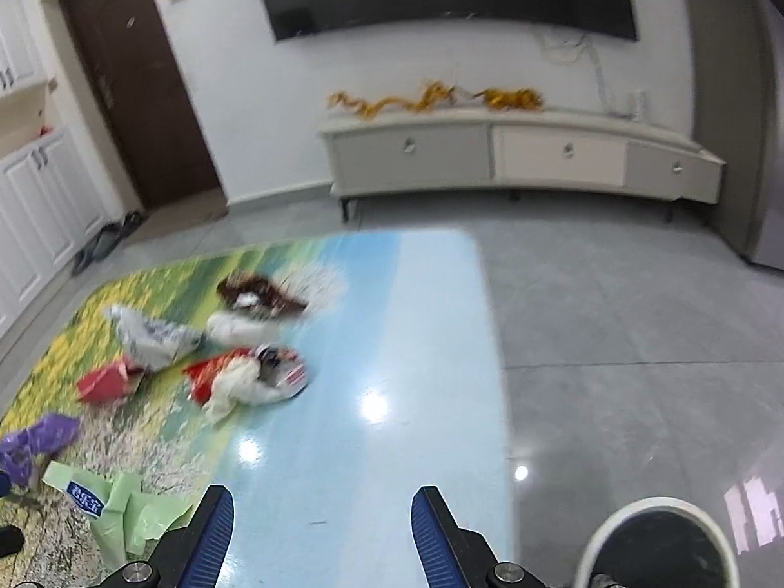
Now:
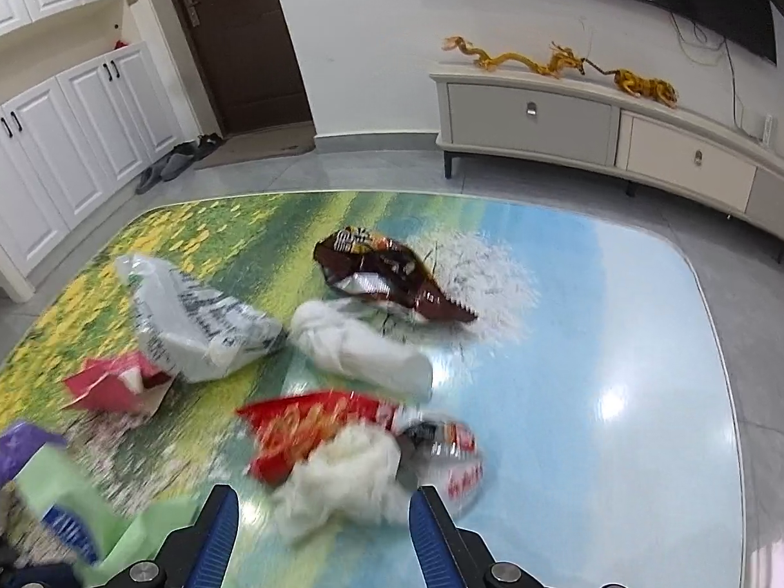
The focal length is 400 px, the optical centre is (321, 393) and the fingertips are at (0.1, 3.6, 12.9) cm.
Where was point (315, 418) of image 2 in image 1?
[220, 363]
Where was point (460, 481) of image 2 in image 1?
[293, 374]
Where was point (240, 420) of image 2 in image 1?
[185, 378]
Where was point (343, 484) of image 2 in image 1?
[232, 381]
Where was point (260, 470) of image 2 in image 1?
[197, 394]
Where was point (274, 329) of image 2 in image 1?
[198, 333]
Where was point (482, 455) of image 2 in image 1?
[305, 363]
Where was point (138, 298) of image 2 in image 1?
[121, 325]
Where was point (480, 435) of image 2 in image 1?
[305, 355]
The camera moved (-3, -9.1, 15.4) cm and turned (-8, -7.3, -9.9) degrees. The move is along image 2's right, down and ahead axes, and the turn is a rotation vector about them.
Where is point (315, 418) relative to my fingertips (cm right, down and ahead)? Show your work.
In image 1: (220, 363)
Lens distortion: small
Without the rotation = (220, 363) rotated by (8, 7.3, 9.9) degrees = (282, 295)
Parallax in y = 295 − 418 = -123 px
Pixels from centre = 295 − 393 = -98 px
Depth = (focal length × move down − pixels from centre × move ahead) ÷ parallax = (400 × (-9.1) − (-98) × 15.4) ÷ (-123) = (-3640 − (-1509.2)) ÷ (-123) = -2130.8 ÷ (-123) = 17.3 cm
Right of the camera = (x − centre x) × depth ÷ focal length = (315 − 321) × 17.3 ÷ 400 = -0.3 cm
Down from the camera = (y − centre y) × depth ÷ focal length = (418 − 393) × 17.3 ÷ 400 = 1.1 cm
From the fingertips = (right, down, depth) − fingertips = (-0.3, 1.1, 17.3) − (0.1, 3.6, 12.9) = (-0.4, -2.5, 4.4) cm
Is that point where the fingertips would close? no
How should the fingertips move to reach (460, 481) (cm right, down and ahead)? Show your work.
In image 1: (293, 374)
Lens distortion: small
Without the rotation = (293, 374) rotated by (8, 7.3, 9.9) degrees = (352, 317)
Parallax in y = 317 − 481 = -164 px
Pixels from centre = 317 − 393 = -76 px
Depth = (focal length × move down − pixels from centre × move ahead) ÷ parallax = (400 × (-9.1) − (-76) × 15.4) ÷ (-164) = (-3640 − (-1170.4)) ÷ (-164) = -2469.6 ÷ (-164) = 15.1 cm
Right of the camera ≈ 5.6 cm
Down from the camera ≈ 3.6 cm
From the fingertips = (right, down, depth) − fingertips = (5.6, 3.6, 15.1) − (0.1, 3.6, 12.9) = (5.5, 0.0, 2.2) cm
Is that point where the fingertips would close? no
